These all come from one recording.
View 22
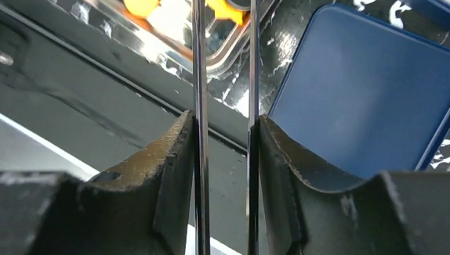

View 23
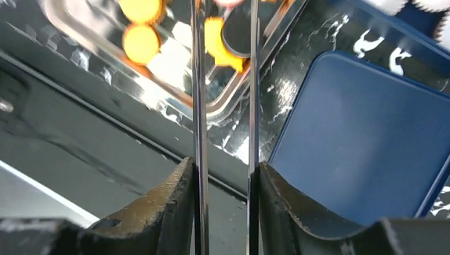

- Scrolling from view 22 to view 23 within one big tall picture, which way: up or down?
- Up.
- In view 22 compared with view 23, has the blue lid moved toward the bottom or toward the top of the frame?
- Toward the top.
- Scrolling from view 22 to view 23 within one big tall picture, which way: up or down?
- Up.
